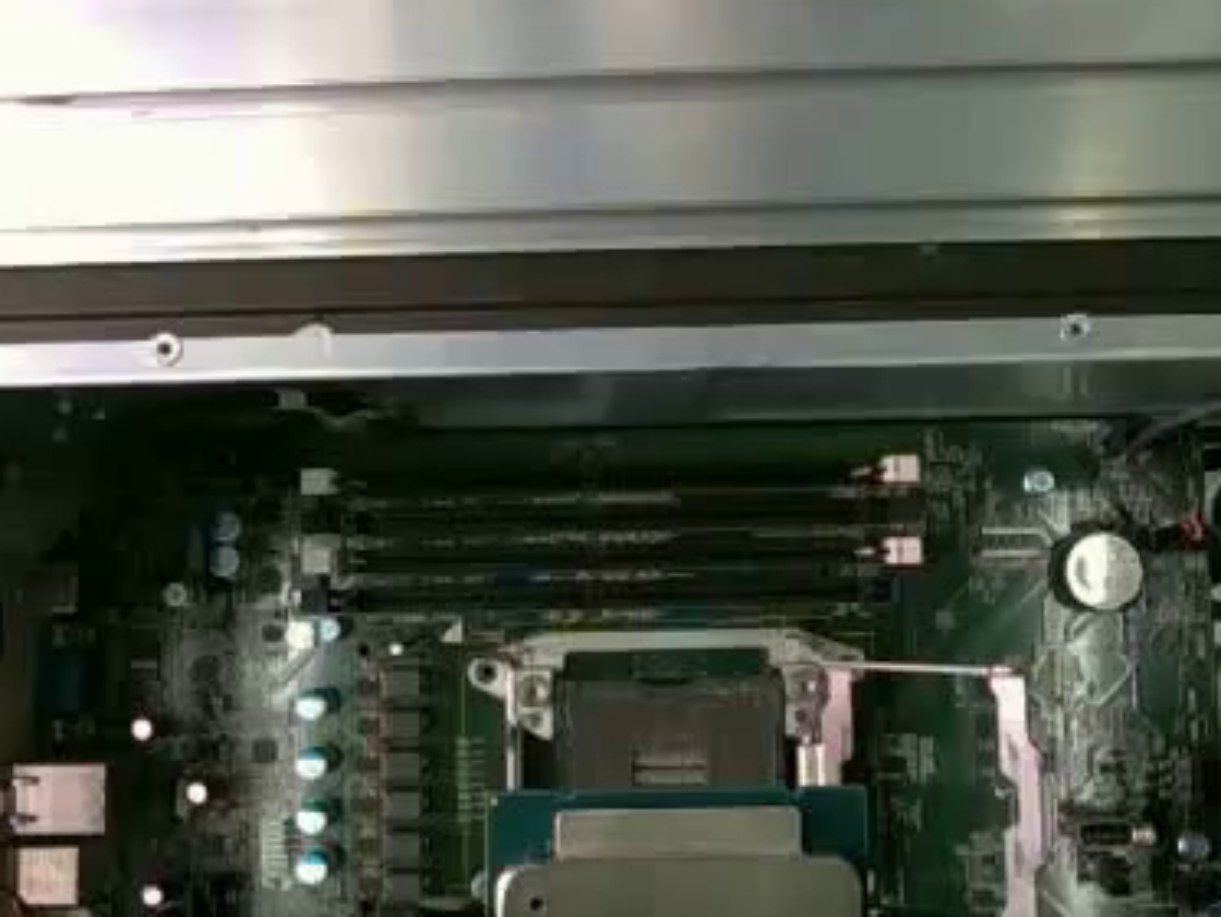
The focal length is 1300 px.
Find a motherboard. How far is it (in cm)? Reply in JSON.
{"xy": [292, 640], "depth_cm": 34.1}
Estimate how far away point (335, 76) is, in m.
0.374
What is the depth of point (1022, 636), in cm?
33.8
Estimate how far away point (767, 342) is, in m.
0.196
